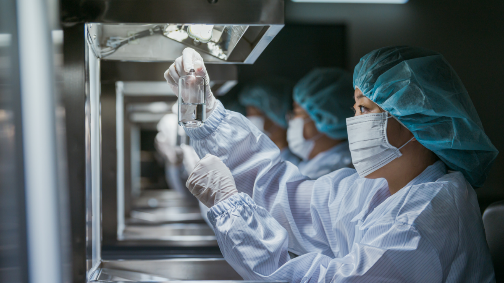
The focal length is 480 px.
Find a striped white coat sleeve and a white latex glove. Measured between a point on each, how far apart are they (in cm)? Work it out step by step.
Striped white coat sleeve: pixel (274, 262), depth ≈ 86.9 cm
White latex glove: pixel (184, 70), depth ≈ 88.7 cm
Gap in the image plane ≈ 38.4 cm
Depth gap = 88.7 − 86.9 = 1.8 cm
Straight-line distance = √(gap in the image plane² + depth gap²) = √(38.4² + 1.8²) = 38.4 cm
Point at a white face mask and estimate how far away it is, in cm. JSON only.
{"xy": [370, 142], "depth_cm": 93.9}
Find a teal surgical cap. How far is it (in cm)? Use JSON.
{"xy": [429, 106], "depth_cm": 85.9}
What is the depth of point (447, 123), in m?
0.891
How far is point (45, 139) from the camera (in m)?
0.705
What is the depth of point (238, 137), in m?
1.017
